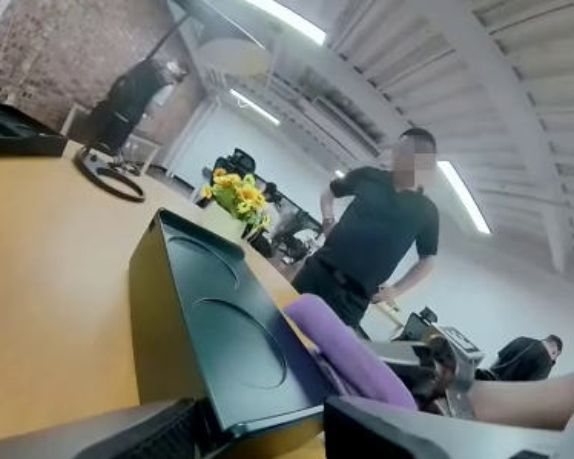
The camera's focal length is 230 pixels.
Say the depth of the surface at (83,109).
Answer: Looks like 198 cm.
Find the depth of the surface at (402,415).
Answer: 6 cm.
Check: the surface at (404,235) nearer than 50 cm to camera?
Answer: No
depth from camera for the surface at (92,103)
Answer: 222 cm from the camera.
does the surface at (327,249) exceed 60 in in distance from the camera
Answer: No
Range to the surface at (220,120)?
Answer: Estimated at 494 cm.
